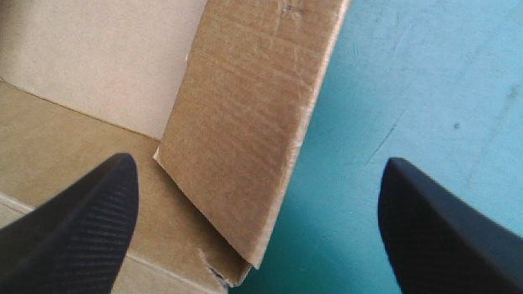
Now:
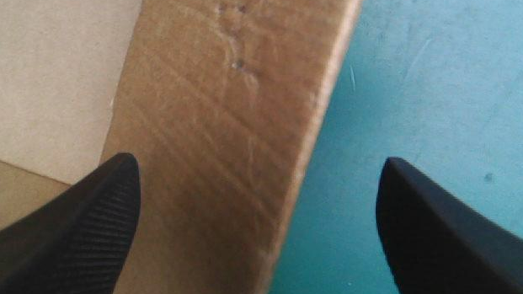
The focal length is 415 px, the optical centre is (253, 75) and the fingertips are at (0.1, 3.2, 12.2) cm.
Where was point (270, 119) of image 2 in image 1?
[309, 33]
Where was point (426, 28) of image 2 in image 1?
[409, 15]
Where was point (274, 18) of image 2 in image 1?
out of view
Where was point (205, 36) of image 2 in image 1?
out of view
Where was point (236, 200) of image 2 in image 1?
[285, 85]
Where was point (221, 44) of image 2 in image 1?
out of view
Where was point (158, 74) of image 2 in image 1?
[226, 29]
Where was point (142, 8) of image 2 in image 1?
out of view
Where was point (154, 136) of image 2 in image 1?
[223, 68]
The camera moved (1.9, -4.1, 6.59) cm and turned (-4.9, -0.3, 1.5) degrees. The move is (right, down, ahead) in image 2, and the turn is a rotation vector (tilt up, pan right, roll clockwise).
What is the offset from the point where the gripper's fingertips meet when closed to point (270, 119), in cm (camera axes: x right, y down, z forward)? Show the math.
In image 1: (309, 33)
Lens distortion: small
Corrected for the turn = (309, 33) rotated by (4.9, 0.3, -1.5) degrees = (310, -5)
Parallax in y = -5 - 119 = -124 px
Pixels from centre = -5 - 75 = -80 px
Depth = (focal length * move down - pixels from centre * move ahead) / parallax = (415 * (-4.1) - (-80) * 6.59) / (-124) = (-1701.5 - (-527.2)) / (-124) = -1174.3 / (-124) = 9.5 cm
Right of the camera = (x - centre x) * depth / focal length = (270 - 253) * 9.5 / 415 = 0.4 cm
Down from the camera = (y - centre y) * depth / focal length = (119 - 75) * 9.5 / 415 = 1.0 cm
From the fingertips = (right, down, depth) - fingertips = (0.4, 1.0, 9.5) - (0.1, 3.2, 12.2) = (0.3, -2.2, -2.7) cm
If I closed now, would that point be between the fingertips? no
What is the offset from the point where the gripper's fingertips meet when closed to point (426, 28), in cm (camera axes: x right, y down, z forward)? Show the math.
In image 1: (409, 15)
Lens distortion: small
Corrected for the turn = (409, 15) rotated by (4.9, 0.3, -1.5) degrees = (412, -26)
Parallax in y = -26 - 28 = -54 px
Pixels from centre = -26 - 75 = -101 px
Depth = (focal length * move down - pixels from centre * move ahead) / parallax = (415 * (-4.1) - (-101) * 6.59) / (-54) = (-1701.5 - (-665.59)) / (-54) = -1035.91 / (-54) = 19.2 cm
Right of the camera = (x - centre x) * depth / focal length = (426 - 253) * 19.2 / 415 = 8.0 cm
Down from the camera = (y - centre y) * depth / focal length = (28 - 75) * 19.2 / 415 = -2.2 cm
From the fingertips = (right, down, depth) - fingertips = (8.0, -2.2, 19.2) - (0.1, 3.2, 12.2) = (7.9, -5.4, 7.0) cm
If I closed now, would that point be between the fingertips? no
